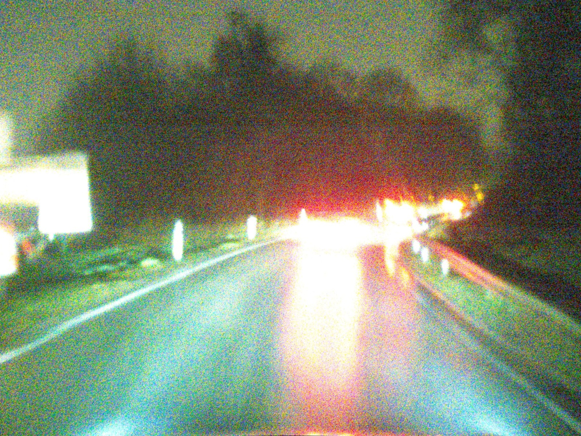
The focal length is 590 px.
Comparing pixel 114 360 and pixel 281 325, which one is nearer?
pixel 114 360

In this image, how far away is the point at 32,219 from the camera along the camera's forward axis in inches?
1216

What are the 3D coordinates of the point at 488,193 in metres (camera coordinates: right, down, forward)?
(9.23, -1.10, 27.37)

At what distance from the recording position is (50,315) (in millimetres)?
8487

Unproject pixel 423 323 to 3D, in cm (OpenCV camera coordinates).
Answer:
(195, 147, 859)

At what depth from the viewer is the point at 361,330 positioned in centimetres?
792

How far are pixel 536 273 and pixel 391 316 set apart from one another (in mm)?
8254

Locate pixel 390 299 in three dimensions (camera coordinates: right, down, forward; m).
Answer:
(1.84, 1.43, 10.81)

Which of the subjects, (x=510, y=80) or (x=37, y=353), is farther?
(x=510, y=80)

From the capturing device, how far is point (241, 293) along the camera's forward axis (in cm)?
1110

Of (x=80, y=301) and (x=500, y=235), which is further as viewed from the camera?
(x=500, y=235)

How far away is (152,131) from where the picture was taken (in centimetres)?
4179

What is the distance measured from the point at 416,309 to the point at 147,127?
34376mm

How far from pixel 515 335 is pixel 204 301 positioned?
196 inches

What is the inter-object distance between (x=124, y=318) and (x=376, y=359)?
12.7 ft

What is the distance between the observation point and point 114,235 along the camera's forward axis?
107 ft

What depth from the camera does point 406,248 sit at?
74.5ft

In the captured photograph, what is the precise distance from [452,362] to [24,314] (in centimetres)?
596

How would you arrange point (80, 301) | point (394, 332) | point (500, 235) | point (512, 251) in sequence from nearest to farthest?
point (394, 332) → point (80, 301) → point (512, 251) → point (500, 235)

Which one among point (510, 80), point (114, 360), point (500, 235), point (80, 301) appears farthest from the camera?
point (500, 235)

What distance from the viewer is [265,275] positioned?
1383 centimetres

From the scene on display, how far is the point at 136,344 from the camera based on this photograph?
682 centimetres

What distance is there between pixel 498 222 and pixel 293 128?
57.6ft
